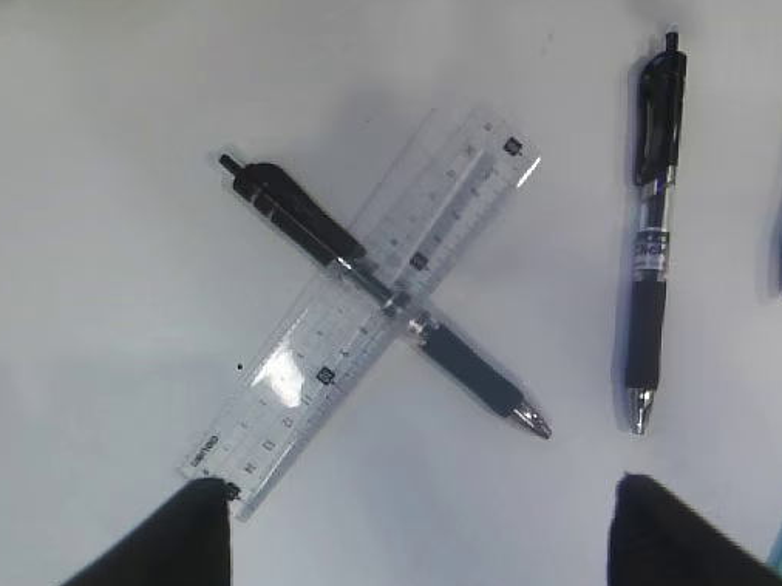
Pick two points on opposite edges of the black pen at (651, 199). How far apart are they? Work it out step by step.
Real size ≈ 13.8 cm
Endpoints: (633, 430), (664, 49)
Apparent size = √((664 − 633)² + (430 − 49)²) = 382 px
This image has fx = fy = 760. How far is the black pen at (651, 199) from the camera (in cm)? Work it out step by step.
Distance = focal length × real size / apparent size = 760 × 13.8 / 382 = 27.5 cm
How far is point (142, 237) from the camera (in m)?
0.261
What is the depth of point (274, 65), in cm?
27.2
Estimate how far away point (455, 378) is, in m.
0.267
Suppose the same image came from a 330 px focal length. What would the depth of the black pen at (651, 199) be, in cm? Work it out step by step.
Distance = focal length × real size / apparent size = 330 × 13.8 / 382 = 11.9 cm
